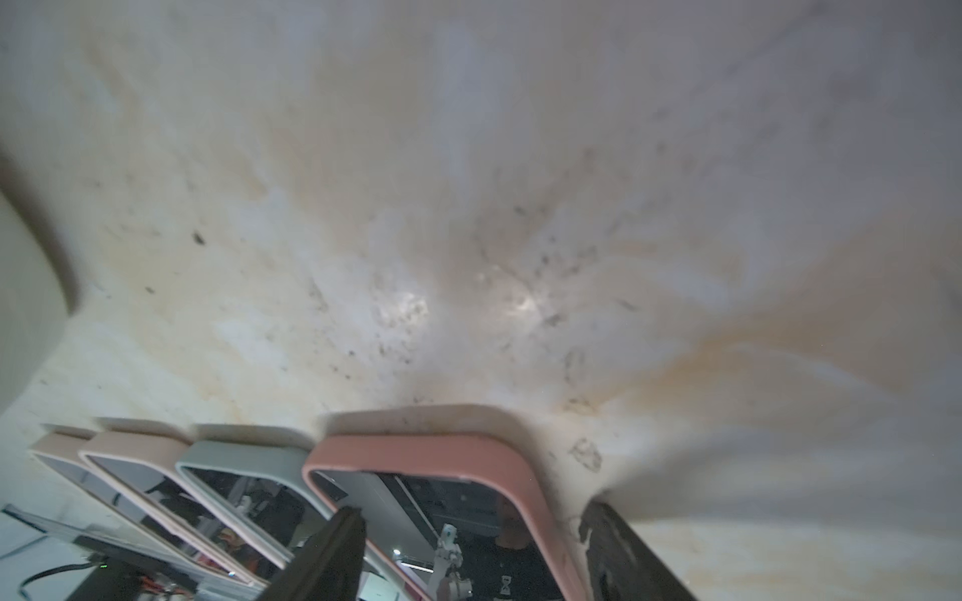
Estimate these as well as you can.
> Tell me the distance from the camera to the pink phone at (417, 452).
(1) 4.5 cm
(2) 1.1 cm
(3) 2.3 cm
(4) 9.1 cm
(4)
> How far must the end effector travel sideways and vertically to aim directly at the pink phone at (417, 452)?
left: 1.6 cm / up: 1.7 cm
